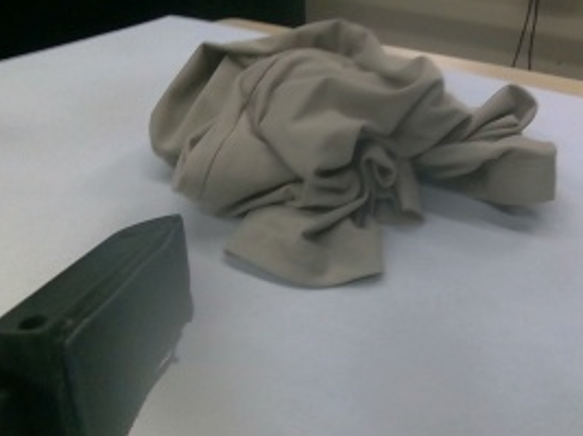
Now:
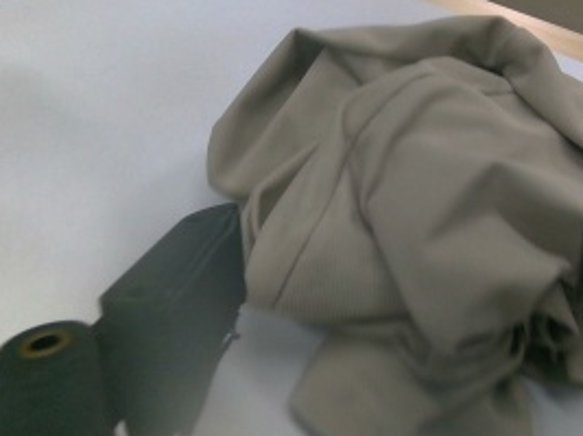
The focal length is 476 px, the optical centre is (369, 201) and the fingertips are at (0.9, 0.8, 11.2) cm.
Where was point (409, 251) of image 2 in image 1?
[282, 131]
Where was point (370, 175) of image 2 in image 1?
[259, 109]
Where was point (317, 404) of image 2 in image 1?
[241, 245]
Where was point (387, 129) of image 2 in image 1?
[268, 82]
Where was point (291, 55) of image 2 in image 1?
[202, 61]
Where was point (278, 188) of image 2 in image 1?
[201, 135]
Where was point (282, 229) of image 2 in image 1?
[205, 143]
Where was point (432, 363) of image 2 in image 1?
[305, 192]
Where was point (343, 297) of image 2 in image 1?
[249, 174]
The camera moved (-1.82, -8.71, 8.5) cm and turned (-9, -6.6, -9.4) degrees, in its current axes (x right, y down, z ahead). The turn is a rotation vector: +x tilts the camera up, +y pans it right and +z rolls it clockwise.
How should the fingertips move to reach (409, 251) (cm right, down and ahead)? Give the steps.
In image 1: (282, 131)
Lens distortion: small
Corrected for the turn = (282, 131) rotated by (9, 6.6, 9.4) degrees = (354, 45)
Parallax in y = 45 - 251 = -206 px
Pixels from centre = 45 - 201 = -156 px
Depth = (focal length * move down - pixels from centre * move ahead) / parallax = (476 * (-8.71) - (-156) * 8.5) / (-206) = (-4145.96 - (-1326)) / (-206) = -2819.96 / (-206) = 13.7 cm
Right of the camera = (x - centre x) * depth / focal length = (409 - 369) * 13.7 / 476 = 1.2 cm
Down from the camera = (y - centre y) * depth / focal length = (251 - 201) * 13.7 / 476 = 1.4 cm
From the fingertips = (right, down, depth) - fingertips = (1.2, 1.4, 13.7) - (0.9, 0.8, 11.2) = (0.3, 0.6, 2.5) cm
Between the fingers? no
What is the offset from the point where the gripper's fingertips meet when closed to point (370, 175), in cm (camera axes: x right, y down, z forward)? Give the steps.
In image 1: (259, 109)
Lens distortion: small
Corrected for the turn = (259, 109) rotated by (9, 6.6, 9.4) degrees = (335, 18)
Parallax in y = 18 - 175 = -157 px
Pixels from centre = 18 - 201 = -183 px
Depth = (focal length * move down - pixels from centre * move ahead) / parallax = (476 * (-8.71) - (-183) * 8.5) / (-157) = (-4145.96 - (-1555.5)) / (-157) = -2590.46 / (-157) = 16.5 cm
Right of the camera = (x - centre x) * depth / focal length = (370 - 369) * 16.5 / 476 = 0.0 cm
Down from the camera = (y - centre y) * depth / focal length = (175 - 201) * 16.5 / 476 = -0.9 cm
From the fingertips = (right, down, depth) - fingertips = (0.0, -0.9, 16.5) - (0.9, 0.8, 11.2) = (-0.9, -1.7, 5.3) cm
Between the fingers? no
